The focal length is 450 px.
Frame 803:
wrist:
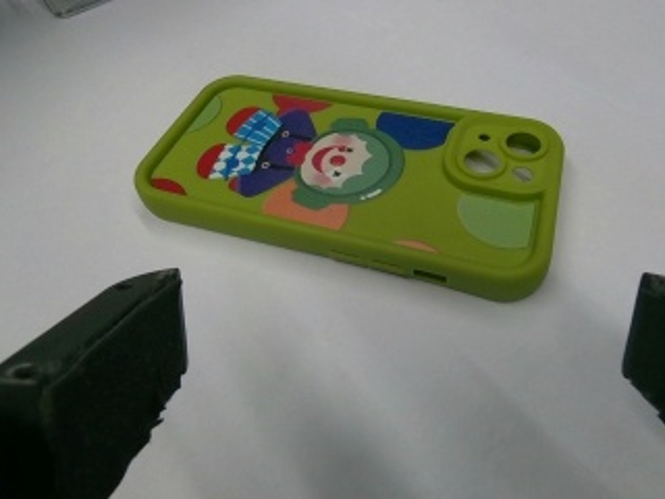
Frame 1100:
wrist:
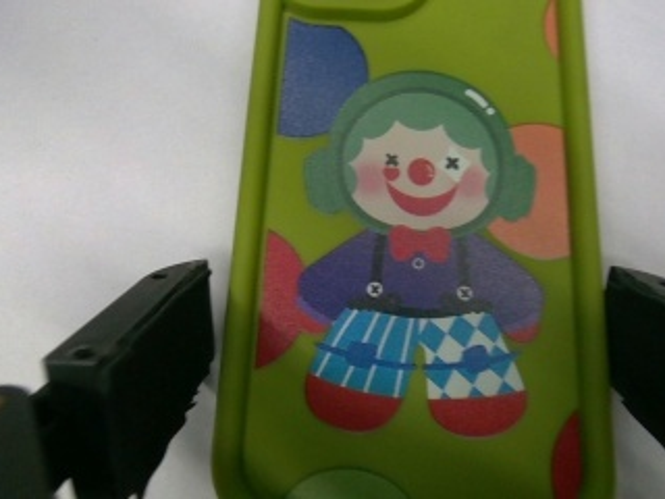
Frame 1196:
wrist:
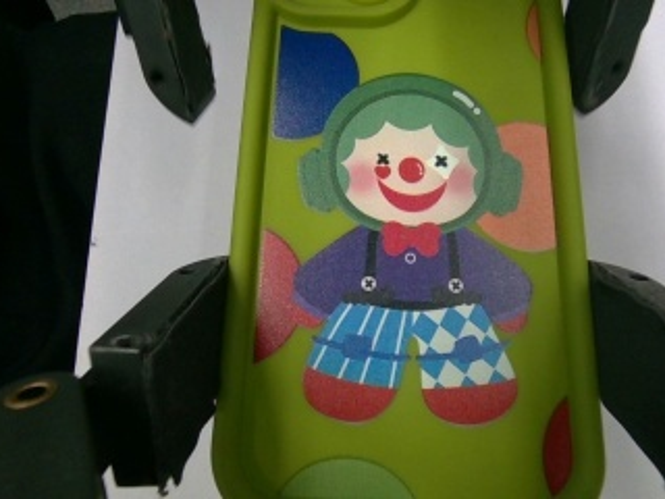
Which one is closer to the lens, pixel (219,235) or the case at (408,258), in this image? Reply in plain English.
Closer: the case at (408,258)

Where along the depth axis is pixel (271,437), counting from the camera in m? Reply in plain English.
Looks like 0.075m.

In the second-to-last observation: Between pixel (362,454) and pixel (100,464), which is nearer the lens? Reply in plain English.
Pixel (100,464), by the look of it.

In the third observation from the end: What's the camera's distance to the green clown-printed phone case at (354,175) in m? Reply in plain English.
It's about 0.163m away.

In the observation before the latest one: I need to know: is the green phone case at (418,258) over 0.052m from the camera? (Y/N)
Y

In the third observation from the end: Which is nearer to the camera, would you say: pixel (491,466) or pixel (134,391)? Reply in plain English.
Pixel (134,391) is nearer.

